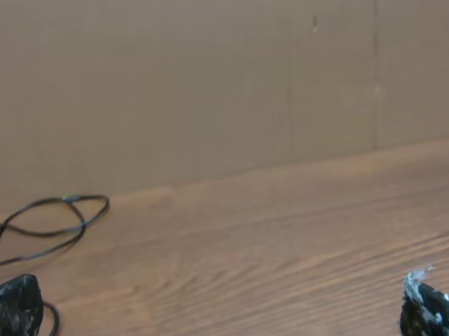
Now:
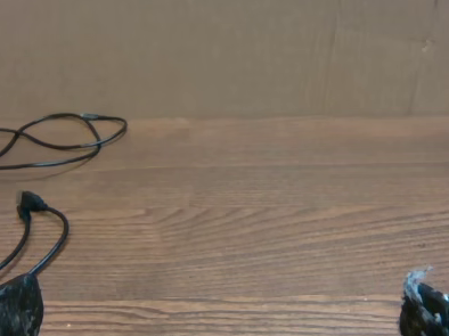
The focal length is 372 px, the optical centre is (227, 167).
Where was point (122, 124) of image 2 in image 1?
[104, 201]
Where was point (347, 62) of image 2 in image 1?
[307, 111]
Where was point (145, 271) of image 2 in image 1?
out of view
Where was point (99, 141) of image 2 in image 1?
[84, 223]
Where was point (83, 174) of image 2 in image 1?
[70, 260]
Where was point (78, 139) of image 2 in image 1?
[62, 223]
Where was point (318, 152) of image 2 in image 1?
[294, 201]
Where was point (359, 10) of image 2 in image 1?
[309, 65]
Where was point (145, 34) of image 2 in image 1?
[115, 115]
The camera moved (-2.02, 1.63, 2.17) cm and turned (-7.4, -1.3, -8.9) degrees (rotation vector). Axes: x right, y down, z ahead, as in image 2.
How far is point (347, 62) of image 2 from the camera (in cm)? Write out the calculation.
Match in image 1: (307, 111)
Lens distortion: small
With the camera's turn undone = (307, 111) rotated by (7.4, 1.3, 8.9) degrees = (330, 75)
Disparity in x = 330 - 347 = -17 px
Pixels from centre = 330 - 227 = 103 px
Depth = (focal length · move right - pixels from centre · move ahead) / disparity = (372 · (-2.02) - 103 · 2.17) / (-17) = (-751.44 - 223.51) / (-17) = -974.95 / (-17) = 57.4 cm
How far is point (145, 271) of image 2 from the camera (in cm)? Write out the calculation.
Match in image 1: out of view, so can't triangulate
Depth ≈ 32.6 cm
